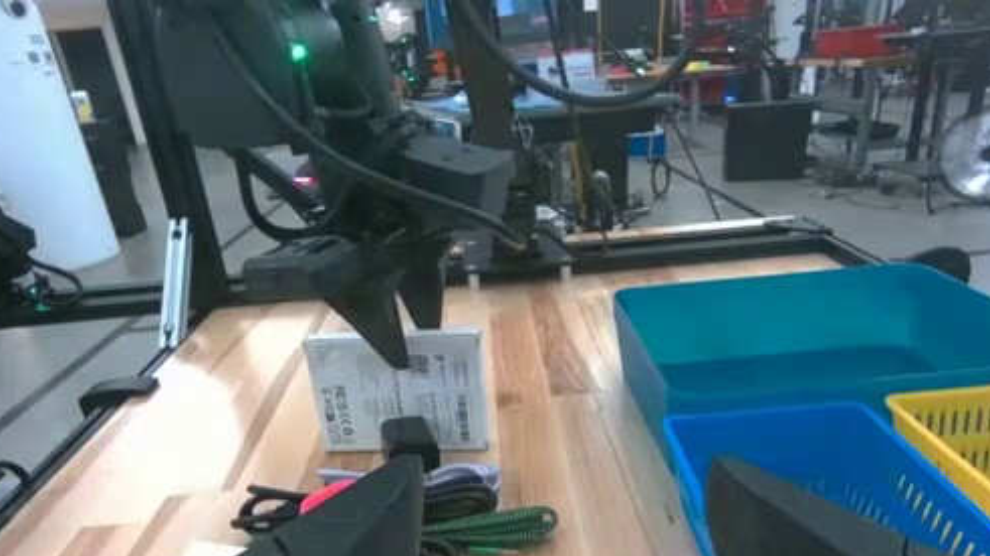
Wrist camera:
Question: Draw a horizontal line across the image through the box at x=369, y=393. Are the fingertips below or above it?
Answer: Below

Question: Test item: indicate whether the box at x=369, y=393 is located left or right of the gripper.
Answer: Left

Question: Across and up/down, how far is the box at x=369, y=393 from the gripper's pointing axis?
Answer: 10.4 cm left / 11.7 cm down

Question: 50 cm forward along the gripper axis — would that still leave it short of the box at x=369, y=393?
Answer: No

